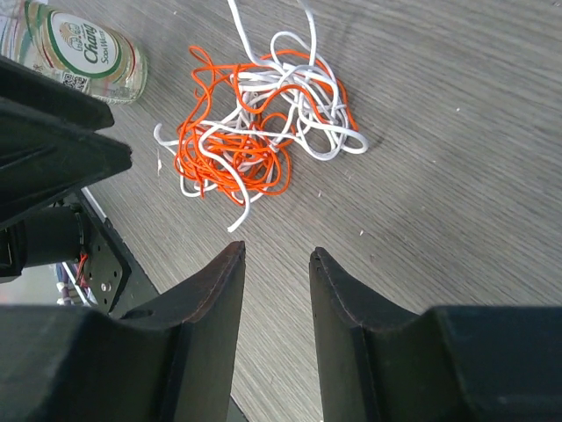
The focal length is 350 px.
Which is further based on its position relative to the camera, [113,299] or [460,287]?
[113,299]

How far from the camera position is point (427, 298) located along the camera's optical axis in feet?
0.57

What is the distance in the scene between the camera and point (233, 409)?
10.39 inches

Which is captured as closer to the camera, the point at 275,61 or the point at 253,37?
the point at 275,61

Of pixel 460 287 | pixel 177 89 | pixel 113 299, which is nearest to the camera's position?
pixel 460 287

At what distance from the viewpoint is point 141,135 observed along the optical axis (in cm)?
31.9

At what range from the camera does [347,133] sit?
0.18 meters

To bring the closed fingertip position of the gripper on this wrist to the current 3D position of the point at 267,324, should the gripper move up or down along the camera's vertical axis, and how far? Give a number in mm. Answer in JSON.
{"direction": "down", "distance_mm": 61}

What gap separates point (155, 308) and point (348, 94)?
159mm

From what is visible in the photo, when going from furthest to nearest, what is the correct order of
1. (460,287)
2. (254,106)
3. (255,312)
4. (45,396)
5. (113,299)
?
(113,299)
(255,312)
(254,106)
(460,287)
(45,396)

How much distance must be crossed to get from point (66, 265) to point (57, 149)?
0.34 m

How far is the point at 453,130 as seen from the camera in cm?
16.2

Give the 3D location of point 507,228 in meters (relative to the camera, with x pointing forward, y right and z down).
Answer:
(0.151, 0.100, 0.008)

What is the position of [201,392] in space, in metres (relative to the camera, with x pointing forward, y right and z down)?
(0.072, -0.017, 0.038)

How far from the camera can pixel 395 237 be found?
18.1cm

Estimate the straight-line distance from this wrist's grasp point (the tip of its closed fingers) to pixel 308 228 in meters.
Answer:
0.07

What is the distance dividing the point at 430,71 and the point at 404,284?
0.11 meters

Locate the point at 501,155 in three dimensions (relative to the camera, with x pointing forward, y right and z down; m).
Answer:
(0.151, 0.097, -0.024)

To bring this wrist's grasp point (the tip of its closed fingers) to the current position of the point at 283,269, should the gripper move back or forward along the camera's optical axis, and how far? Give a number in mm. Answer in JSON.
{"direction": "forward", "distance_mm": 78}

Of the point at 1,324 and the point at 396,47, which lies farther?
the point at 396,47

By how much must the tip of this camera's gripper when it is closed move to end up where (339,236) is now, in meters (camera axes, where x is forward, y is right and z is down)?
(0.052, 0.036, -0.003)

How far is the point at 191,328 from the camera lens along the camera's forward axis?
6.2 cm

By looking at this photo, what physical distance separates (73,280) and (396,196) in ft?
1.36

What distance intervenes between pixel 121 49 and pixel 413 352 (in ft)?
1.06

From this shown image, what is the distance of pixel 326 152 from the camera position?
203 mm

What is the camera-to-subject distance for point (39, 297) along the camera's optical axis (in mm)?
499

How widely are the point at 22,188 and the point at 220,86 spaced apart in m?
0.15
